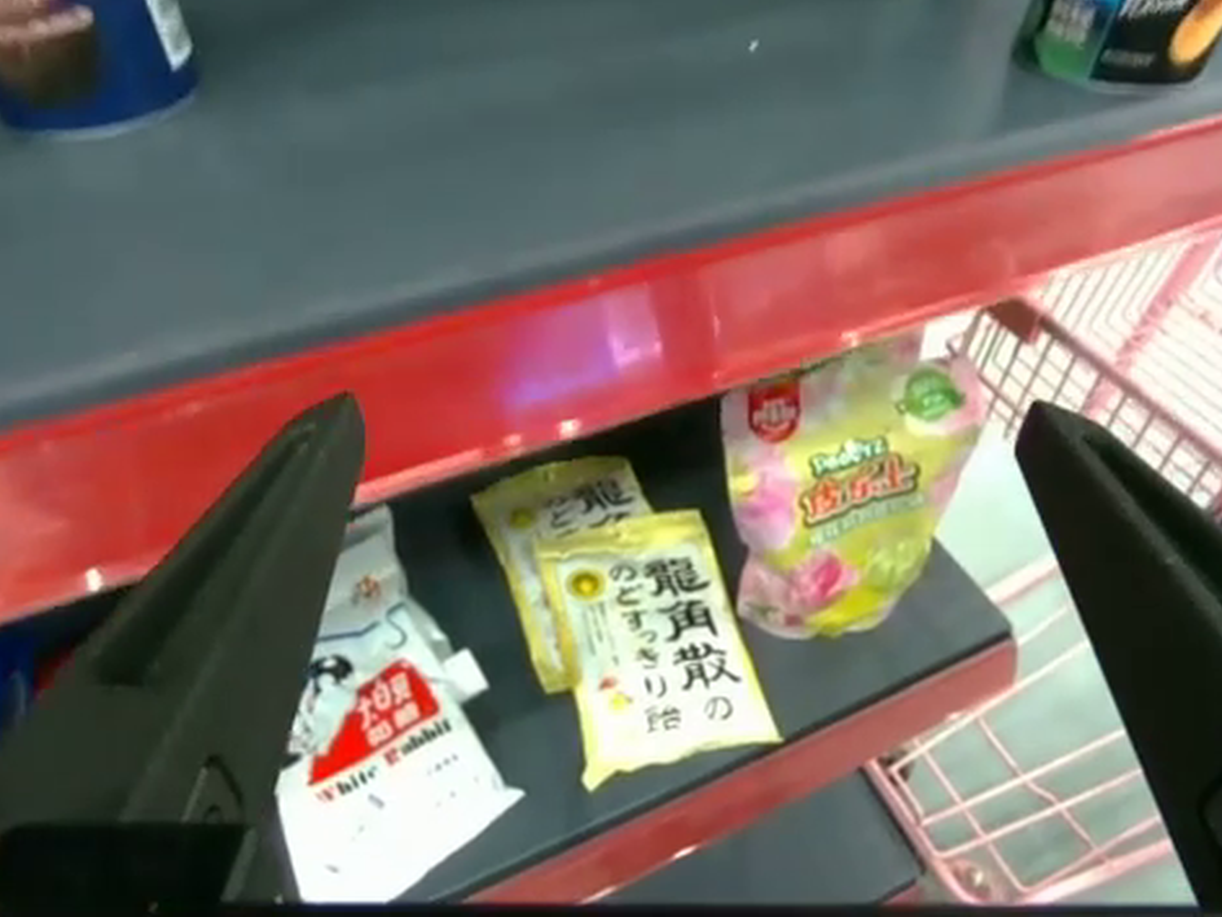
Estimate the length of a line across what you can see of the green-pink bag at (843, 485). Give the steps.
True size: about 15.7 cm
Edges: (729, 497), (959, 473)
Size in the image = sqrt((959 - 729)^2 + (497 - 473)^2) = 231 px
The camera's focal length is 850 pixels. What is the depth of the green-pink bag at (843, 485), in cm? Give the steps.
Distance from the camera = focal length * true size / size in the image = 850 * 15.7 / 231 = 57.8 cm
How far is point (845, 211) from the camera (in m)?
0.24
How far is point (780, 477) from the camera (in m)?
0.53
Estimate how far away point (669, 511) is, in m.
0.69
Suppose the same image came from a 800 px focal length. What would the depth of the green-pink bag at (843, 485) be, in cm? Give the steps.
Distance from the camera = focal length * true size / size in the image = 800 * 15.7 / 231 = 54.4 cm
